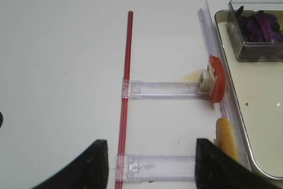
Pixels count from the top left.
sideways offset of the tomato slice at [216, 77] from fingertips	Right: 10.1 cm.
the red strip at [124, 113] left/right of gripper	Left.
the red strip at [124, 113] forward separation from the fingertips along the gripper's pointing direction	23.9 cm.
